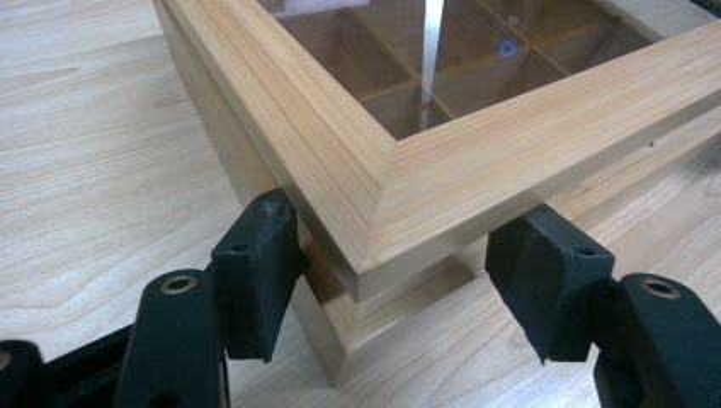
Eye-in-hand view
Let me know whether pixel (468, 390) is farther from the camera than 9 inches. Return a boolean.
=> false
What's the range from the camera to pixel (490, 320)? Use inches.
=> approx. 7.0 inches
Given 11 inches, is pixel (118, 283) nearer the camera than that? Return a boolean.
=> true
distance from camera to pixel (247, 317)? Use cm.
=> approx. 7.5 centimeters
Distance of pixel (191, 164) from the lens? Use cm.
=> approx. 21.0 centimeters
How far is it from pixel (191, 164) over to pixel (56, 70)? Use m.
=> approx. 0.124 meters
